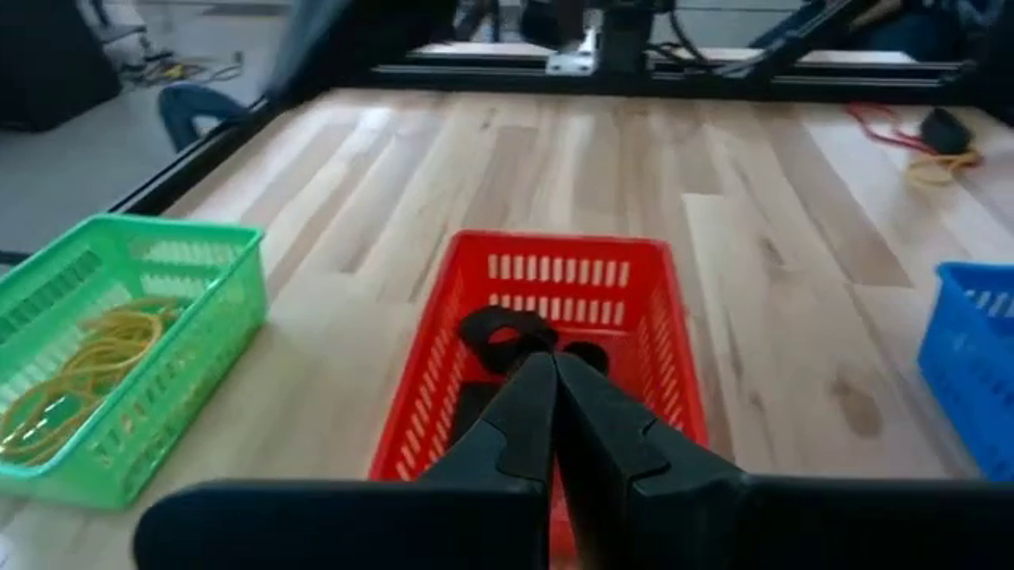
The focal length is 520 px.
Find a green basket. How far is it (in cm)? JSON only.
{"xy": [124, 258], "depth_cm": 30.4}
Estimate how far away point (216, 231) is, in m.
0.283
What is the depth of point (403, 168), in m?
0.450
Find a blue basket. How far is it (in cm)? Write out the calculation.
Location: (967, 353)
Opposite edges: (966, 263), (966, 445)
Size in pixels = 445 - 263 = 182 px
True size ≈ 8.4 cm
Distance = focal length * true size / size in pixels = 520 * 8.4 / 182 = 24.0 cm
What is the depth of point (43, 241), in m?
1.932
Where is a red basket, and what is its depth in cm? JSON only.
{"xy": [596, 282], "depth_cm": 27.7}
